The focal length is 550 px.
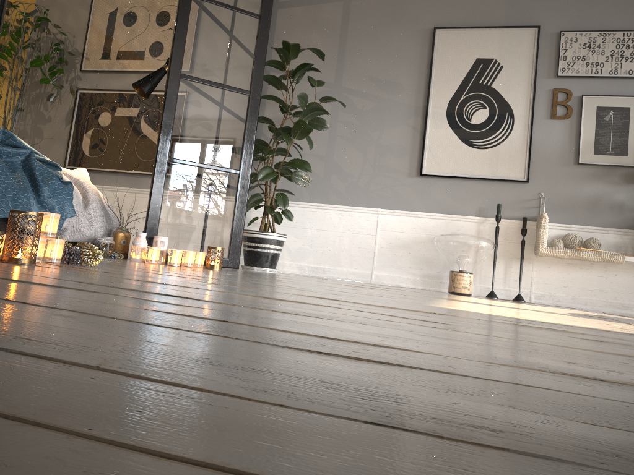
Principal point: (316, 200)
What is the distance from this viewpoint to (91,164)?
525cm

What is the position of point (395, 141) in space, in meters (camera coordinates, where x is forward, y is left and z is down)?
(4.46, -0.64, -0.48)

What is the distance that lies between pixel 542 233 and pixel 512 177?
1.84 feet

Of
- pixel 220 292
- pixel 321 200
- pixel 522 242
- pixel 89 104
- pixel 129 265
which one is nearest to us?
pixel 220 292

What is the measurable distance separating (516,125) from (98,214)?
3070mm

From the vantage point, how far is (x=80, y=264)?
2297 millimetres

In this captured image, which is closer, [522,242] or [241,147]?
[241,147]

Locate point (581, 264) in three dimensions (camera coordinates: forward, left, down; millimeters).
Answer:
(3954, -1906, 465)

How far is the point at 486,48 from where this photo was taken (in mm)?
4335

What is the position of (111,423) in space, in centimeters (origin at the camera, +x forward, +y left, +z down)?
(40, 15, 16)

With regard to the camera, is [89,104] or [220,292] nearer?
[220,292]

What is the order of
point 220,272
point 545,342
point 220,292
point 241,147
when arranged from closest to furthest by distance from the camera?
point 545,342 < point 220,292 < point 220,272 < point 241,147

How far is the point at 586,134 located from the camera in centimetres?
405

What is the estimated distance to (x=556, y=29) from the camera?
4.23 meters

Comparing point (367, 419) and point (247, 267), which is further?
point (247, 267)

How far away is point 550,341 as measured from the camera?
1375 mm

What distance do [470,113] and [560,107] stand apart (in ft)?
2.15

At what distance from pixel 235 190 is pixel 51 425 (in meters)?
3.34

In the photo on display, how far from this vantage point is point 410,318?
1.56 m

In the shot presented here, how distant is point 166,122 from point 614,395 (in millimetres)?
3161

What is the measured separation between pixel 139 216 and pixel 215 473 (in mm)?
4964

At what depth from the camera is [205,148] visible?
361cm

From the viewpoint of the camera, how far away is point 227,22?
146 inches
